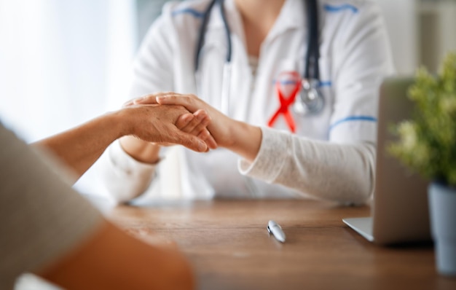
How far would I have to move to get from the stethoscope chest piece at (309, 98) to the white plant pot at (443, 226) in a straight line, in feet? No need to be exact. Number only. 2
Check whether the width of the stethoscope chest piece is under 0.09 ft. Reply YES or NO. NO.
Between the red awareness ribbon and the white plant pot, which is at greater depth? red awareness ribbon
